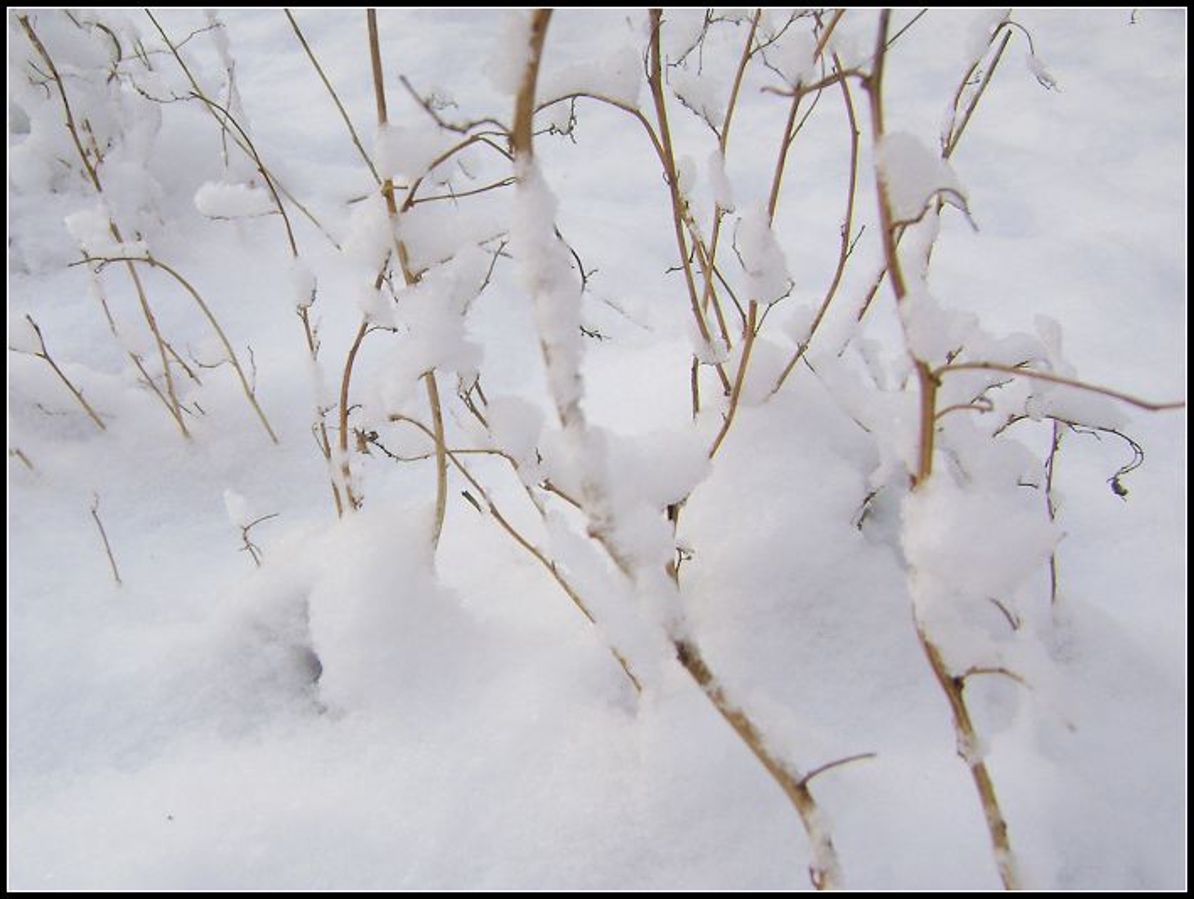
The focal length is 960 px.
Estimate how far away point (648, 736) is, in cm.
68.0
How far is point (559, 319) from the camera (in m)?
0.435
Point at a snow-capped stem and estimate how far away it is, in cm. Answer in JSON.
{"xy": [918, 481], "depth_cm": 50.2}
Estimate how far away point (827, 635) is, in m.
0.735
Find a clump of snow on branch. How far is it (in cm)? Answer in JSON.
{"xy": [970, 554], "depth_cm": 46.6}
